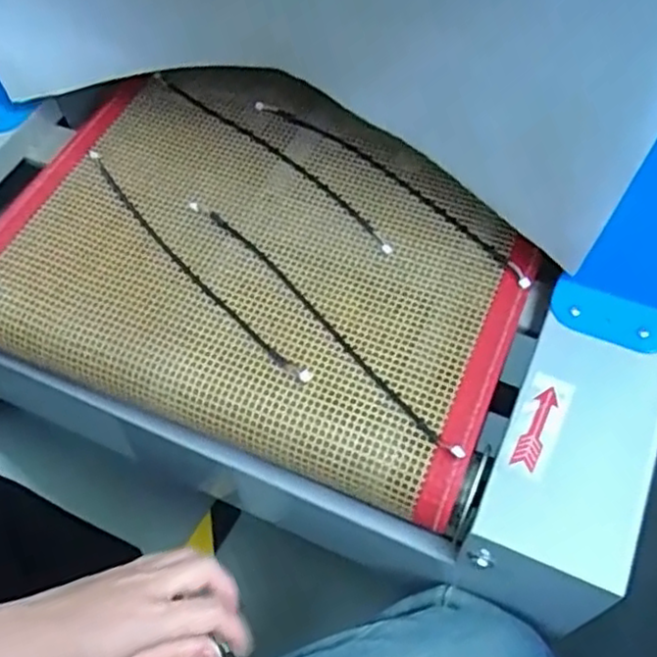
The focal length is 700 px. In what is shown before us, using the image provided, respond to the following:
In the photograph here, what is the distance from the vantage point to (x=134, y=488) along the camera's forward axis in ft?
3.715

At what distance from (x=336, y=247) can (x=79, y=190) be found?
0.214 meters

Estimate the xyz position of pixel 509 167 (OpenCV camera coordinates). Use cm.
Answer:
(12.3, -11.0, 47.3)

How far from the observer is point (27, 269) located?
522 mm

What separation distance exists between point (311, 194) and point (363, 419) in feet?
0.656

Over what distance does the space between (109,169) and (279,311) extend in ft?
0.676

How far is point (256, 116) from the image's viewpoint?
0.605 meters

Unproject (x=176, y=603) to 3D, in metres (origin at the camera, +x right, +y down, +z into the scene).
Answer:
(-0.082, 0.148, 0.374)

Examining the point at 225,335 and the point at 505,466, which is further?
the point at 225,335

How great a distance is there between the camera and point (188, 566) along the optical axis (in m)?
0.390

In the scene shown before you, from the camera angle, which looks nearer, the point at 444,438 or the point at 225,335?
the point at 444,438

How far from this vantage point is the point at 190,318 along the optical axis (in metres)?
0.494

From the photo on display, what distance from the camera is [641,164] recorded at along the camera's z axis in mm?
376

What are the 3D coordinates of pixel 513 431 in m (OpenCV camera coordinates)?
(0.112, 0.062, 0.420)

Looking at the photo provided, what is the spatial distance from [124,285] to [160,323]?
0.044 m

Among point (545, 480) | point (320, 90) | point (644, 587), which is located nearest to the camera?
point (545, 480)

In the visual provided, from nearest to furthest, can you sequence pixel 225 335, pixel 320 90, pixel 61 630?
pixel 61 630 < pixel 225 335 < pixel 320 90

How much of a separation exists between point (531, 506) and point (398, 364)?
0.123m

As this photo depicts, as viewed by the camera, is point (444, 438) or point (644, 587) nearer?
point (444, 438)

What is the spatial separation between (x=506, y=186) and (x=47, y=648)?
1.292 feet

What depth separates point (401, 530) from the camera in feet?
1.524

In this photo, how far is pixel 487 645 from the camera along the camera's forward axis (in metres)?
0.430

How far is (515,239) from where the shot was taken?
0.519 metres
